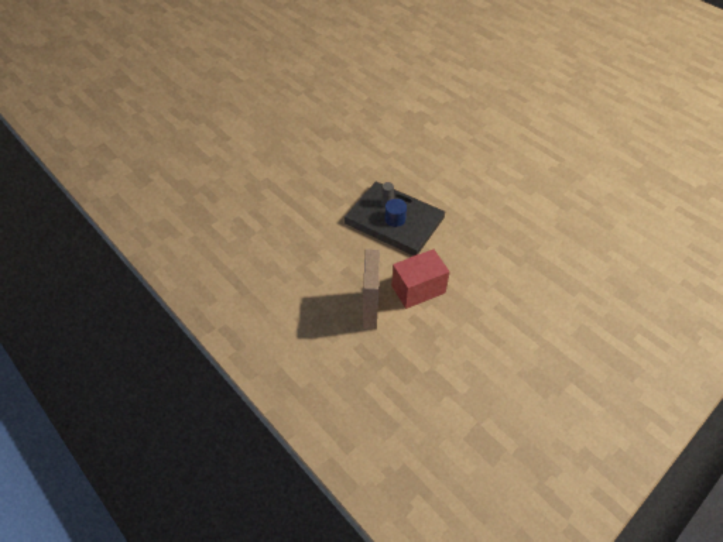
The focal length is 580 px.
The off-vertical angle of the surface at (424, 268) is 90°.
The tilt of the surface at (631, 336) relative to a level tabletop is 0°.
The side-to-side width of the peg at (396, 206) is 28 mm.
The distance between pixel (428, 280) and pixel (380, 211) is 151 mm.
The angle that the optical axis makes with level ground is 53°.
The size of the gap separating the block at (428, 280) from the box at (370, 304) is 19 mm.
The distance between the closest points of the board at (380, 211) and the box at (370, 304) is 73 mm.
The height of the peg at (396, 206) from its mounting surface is 25 mm.
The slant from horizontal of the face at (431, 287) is 89°.
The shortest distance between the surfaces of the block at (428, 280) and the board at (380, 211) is 27 mm.
